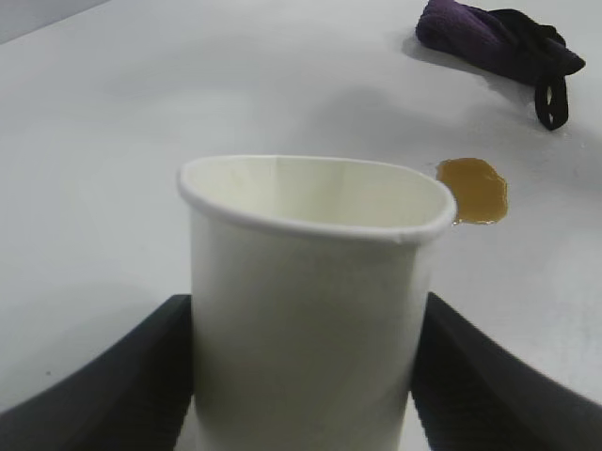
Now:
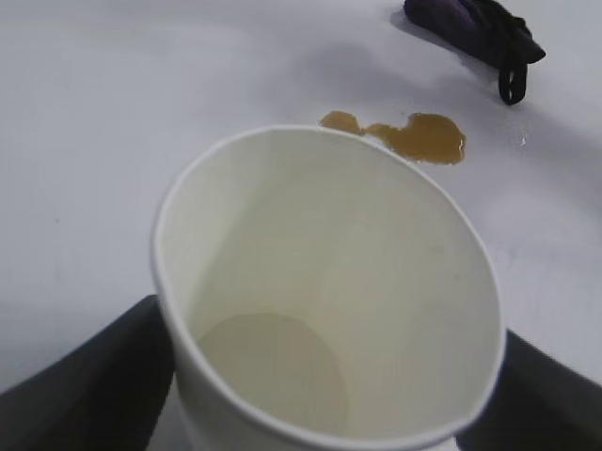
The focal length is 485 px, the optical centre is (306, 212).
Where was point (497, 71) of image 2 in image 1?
[531, 90]
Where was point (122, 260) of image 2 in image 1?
hidden
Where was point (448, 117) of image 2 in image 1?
[482, 160]
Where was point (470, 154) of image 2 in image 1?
[514, 203]
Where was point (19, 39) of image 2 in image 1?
[3, 154]
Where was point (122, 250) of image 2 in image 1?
hidden
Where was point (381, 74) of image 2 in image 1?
[399, 118]
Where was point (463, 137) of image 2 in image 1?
[503, 183]
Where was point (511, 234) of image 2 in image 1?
[578, 303]
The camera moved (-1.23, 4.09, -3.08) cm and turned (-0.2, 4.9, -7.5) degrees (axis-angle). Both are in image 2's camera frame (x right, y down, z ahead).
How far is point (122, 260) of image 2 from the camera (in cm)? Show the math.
Same point in image 1: hidden, so can't triangulate
Depth ≈ 18.6 cm
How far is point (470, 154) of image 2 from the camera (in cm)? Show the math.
Same point in image 1: (514, 203)
Lens distortion: small
Without the rotation = (514, 203) rotated by (0.2, -4.9, 7.5) degrees = (466, 225)
Parallax in y = 225 − 154 = 71 px
Pixels from centre = 225 − 212 = 13 px
Depth = (focal length × move down − pixels from centre × move ahead) ÷ parallax = (485 × 4.09 − 13 × (-3.08)) ÷ 71 = (1983.65 − (-40.04)) ÷ 71 = 2023.69 ÷ 71 = 28.5 cm
